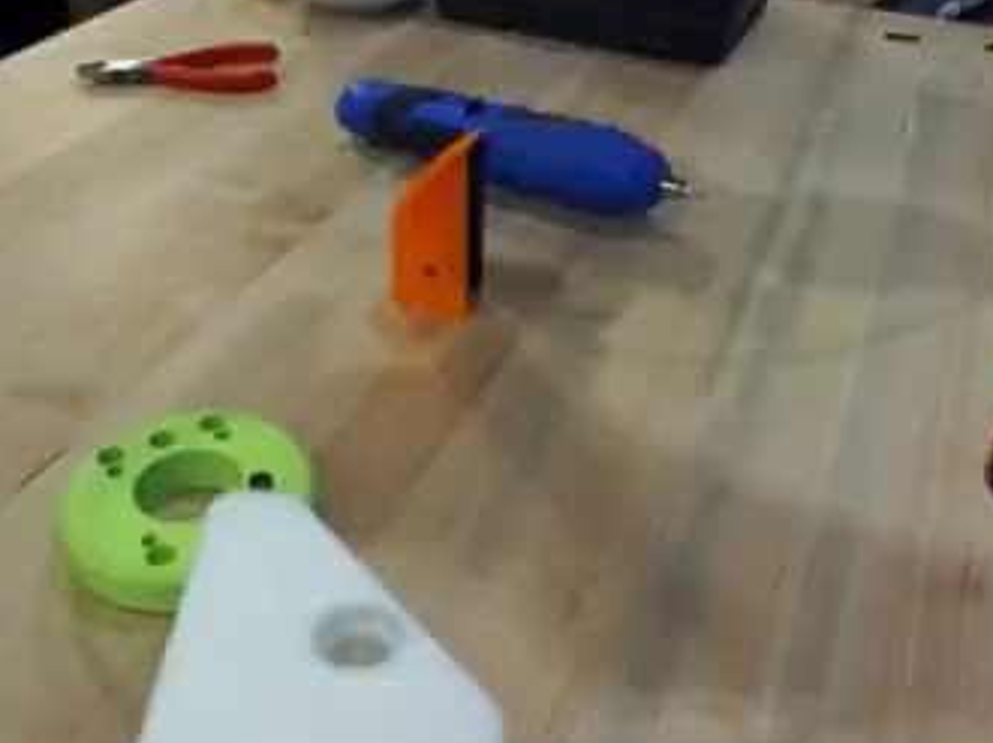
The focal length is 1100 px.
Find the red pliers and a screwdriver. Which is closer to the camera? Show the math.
Red pliers: at (224, 70), depth ≈ 74.9 cm
Screwdriver: at (573, 163), depth ≈ 58.2 cm
Comparison: 58.2 < 74.9
Answer: screwdriver
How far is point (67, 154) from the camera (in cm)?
65.0
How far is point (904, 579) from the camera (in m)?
0.390
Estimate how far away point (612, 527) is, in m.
0.407
